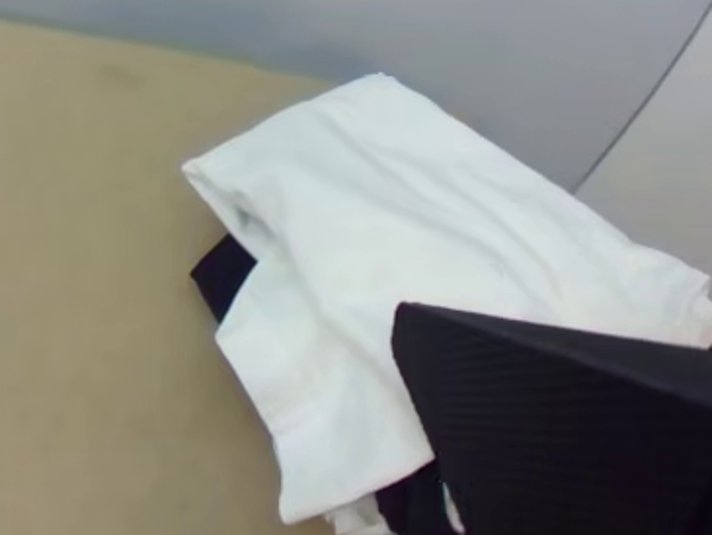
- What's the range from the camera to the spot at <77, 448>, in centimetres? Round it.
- ~33 cm.
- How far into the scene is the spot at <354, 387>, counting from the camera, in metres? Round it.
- ~0.34 m.
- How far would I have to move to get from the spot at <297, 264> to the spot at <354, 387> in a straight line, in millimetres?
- ~71 mm.
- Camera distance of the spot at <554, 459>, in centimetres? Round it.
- ~7 cm.
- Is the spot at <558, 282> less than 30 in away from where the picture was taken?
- Yes.
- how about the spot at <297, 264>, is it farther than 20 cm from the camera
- Yes.
